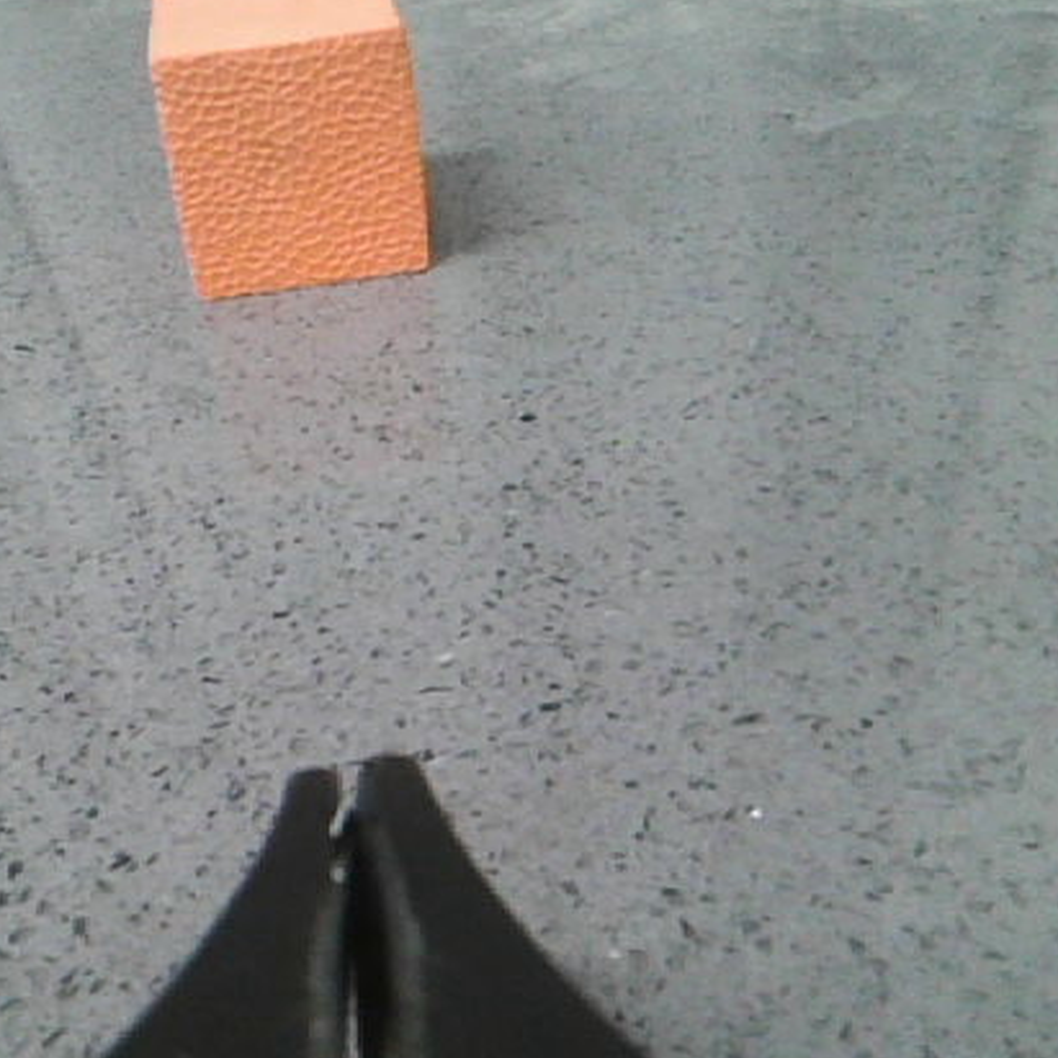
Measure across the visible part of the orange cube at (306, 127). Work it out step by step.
Physical size: about 5.9 cm
Edge pixels: (165, 147), (417, 112)
Size in pixels = sqrt((417 - 165)^2 + (147 - 112)^2) = 254 px
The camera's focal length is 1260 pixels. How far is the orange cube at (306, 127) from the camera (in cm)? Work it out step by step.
Distance from the camera = focal length * physical size / size in pixels = 1260 * 5.9 / 254 = 29.3 cm
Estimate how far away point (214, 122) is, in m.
0.29
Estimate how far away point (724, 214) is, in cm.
32.6
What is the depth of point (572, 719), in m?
0.19
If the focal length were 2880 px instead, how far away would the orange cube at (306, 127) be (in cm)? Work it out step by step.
Distance from the camera = focal length * physical size / size in pixels = 2880 * 5.9 / 254 = 66.9 cm
